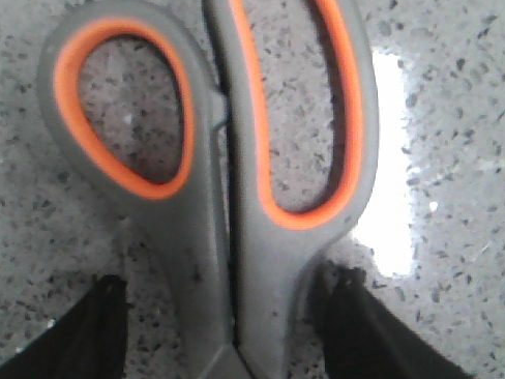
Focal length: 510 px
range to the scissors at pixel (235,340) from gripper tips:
0.01 meters
